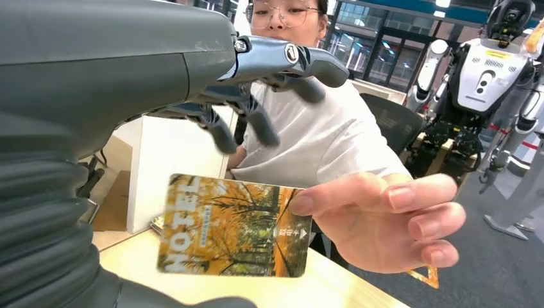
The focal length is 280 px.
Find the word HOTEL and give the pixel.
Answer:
(183, 231)

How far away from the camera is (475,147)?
161.2cm
